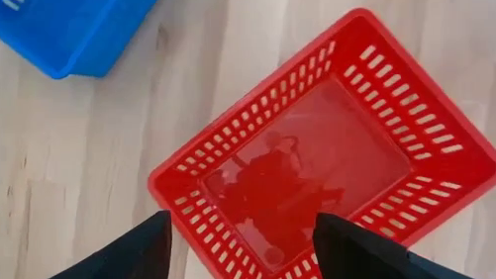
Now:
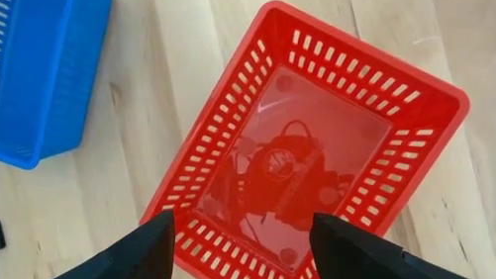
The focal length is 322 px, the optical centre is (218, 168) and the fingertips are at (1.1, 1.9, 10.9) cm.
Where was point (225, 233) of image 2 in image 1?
[220, 214]
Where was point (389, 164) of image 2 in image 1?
[403, 203]
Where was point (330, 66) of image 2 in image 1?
[384, 93]
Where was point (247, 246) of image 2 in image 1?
[237, 234]
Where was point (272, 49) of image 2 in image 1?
[336, 56]
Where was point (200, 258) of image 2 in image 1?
[196, 228]
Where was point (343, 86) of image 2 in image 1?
[385, 116]
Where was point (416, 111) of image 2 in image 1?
[448, 163]
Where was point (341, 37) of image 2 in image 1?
[414, 68]
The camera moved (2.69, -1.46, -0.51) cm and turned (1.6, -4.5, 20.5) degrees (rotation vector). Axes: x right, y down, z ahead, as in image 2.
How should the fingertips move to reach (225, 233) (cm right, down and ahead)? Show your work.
Same point in image 1: (220, 214)
Lens distortion: small
Corrected for the turn = (220, 214) rotated by (-1.6, 4.5, -20.5) degrees = (263, 215)
Disparity in x = 263 - 225 = 38 px
Pixels from centre = 263 - 218 = 45 px
Depth = (focal length * move right - pixels from centre * move ahead) / disparity = (322 * 2.69 - 45 * (-0.51)) / 38 = (866.18 - (-22.95)) / 38 = 889.13 / 38 = 23.4 cm
Right of the camera = (x - centre x) * depth / focal length = (225 - 218) * 23.4 / 322 = 0.5 cm
Down from the camera = (y - centre y) * depth / focal length = (233 - 168) * 23.4 / 322 = 4.7 cm
Offset = (right, down, depth) - fingertips = (0.5, 4.7, 23.4) - (1.1, 1.9, 10.9) = (-0.6, 2.8, 12.5) cm
Would closing now pinch that exact spot? no
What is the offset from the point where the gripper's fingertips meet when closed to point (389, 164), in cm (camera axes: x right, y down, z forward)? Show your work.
Same point in image 1: (403, 203)
Lens distortion: small
Corrected for the turn = (403, 203) rotated by (-1.6, 4.5, -20.5) degrees = (440, 139)
Disparity in x = 440 - 389 = 51 px
Pixels from centre = 440 - 218 = 222 px
Depth = (focal length * move right - pixels from centre * move ahead) / disparity = (322 * 2.69 - 222 * (-0.51)) / 51 = (866.18 - (-113.22)) / 51 = 979.4 / 51 = 19.2 cm
Right of the camera = (x - centre x) * depth / focal length = (389 - 218) * 19.2 / 322 = 10.2 cm
Down from the camera = (y - centre y) * depth / focal length = (164 - 168) * 19.2 / 322 = -0.2 cm
Offset = (right, down, depth) - fingertips = (10.2, -0.2, 19.2) - (1.1, 1.9, 10.9) = (9.1, -2.1, 8.3) cm
Would closing now pinch that exact spot? no
